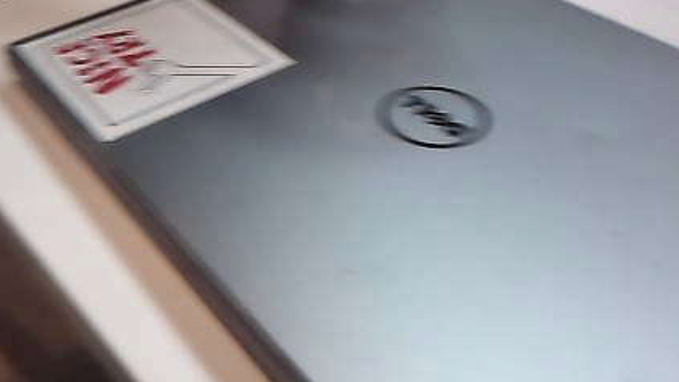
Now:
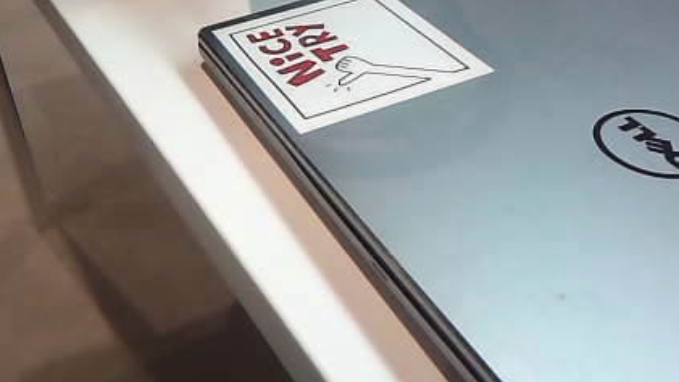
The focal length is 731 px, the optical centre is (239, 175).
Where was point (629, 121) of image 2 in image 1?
[410, 98]
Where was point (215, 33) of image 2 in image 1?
[21, 47]
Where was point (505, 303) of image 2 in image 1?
[295, 284]
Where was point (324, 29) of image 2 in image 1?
[132, 35]
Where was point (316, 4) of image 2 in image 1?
[125, 10]
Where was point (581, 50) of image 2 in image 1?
[372, 35]
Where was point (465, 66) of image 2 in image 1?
[266, 61]
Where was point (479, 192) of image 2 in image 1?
[275, 181]
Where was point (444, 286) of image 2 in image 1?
[240, 275]
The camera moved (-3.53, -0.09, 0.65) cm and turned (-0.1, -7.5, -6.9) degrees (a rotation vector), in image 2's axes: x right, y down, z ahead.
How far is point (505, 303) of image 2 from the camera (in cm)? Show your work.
In image 1: (295, 284)
Lens distortion: small
With the camera's turn undone = (295, 284) rotated by (0.1, 7.5, 6.9) degrees = (379, 296)
Disparity in x = 379 − 505 = -126 px
Pixels from centre = 379 − 239 = 140 px
Depth = (focal length × move right − pixels from centre × move ahead) / disparity = (731 × (-3.53) − 140 × 0.65) / (-126) = (-2580.43 − 91) / (-126) = -2671.43 / (-126) = 21.2 cm
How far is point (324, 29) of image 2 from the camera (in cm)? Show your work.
In image 1: (132, 35)
Lens distortion: small
With the camera's turn undone = (132, 35) rotated by (0.1, 7.5, 6.9) degrees = (246, 29)
Disparity in x = 246 − 324 = -78 px
Pixels from centre = 246 − 239 = 7 px
Depth = (focal length × move right − pixels from centre × move ahead) / disparity = (731 × (-3.53) − 7 × 0.65) / (-78) = (-2580.43 − 4.55) / (-78) = -2584.98 / (-78) = 33.1 cm
